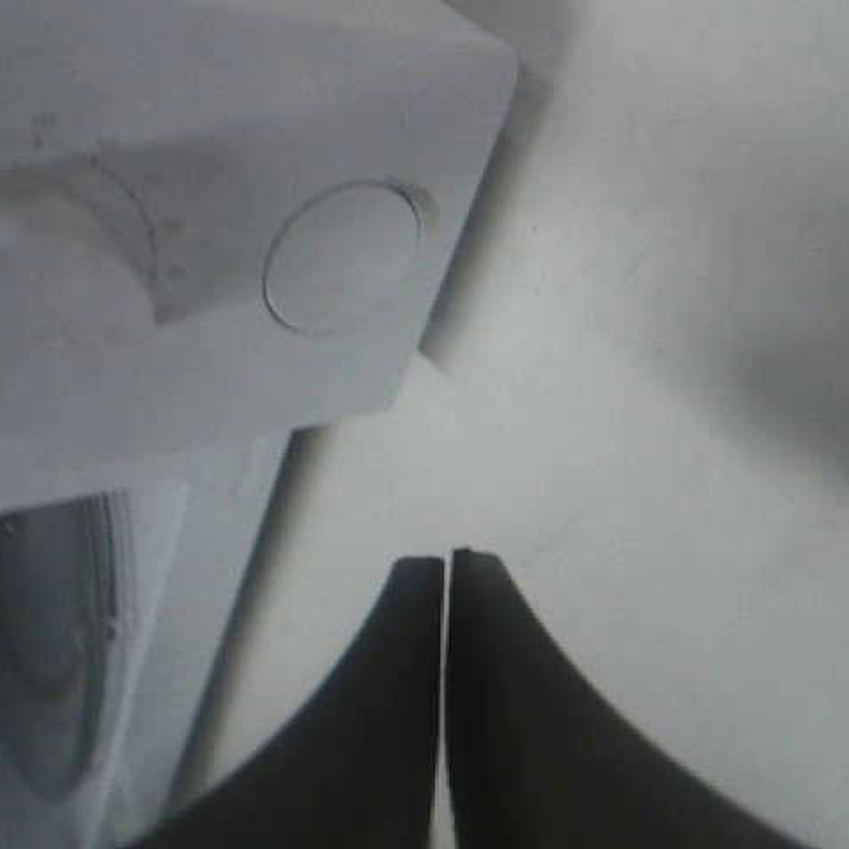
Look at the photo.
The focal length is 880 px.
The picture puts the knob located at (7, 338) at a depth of 13 centimetres.
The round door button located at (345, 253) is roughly 4 centimetres across.
